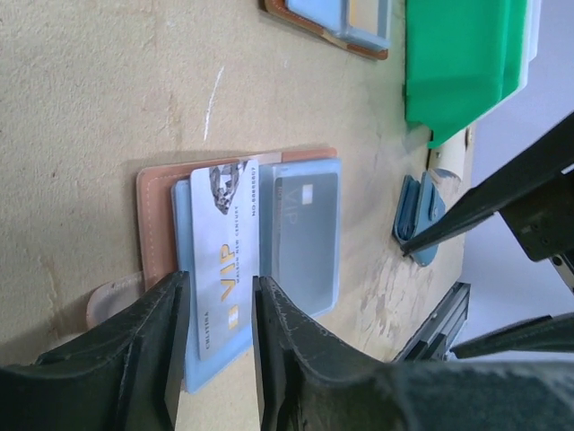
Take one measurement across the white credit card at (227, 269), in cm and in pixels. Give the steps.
Actual size ≈ 8.5 cm
Opposite edges: (223, 165), (231, 338)
Apparent size = √((231 − 223)² + (338 − 165)²) = 173 px
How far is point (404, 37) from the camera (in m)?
0.354
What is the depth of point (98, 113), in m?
0.137
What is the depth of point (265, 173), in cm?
19.9
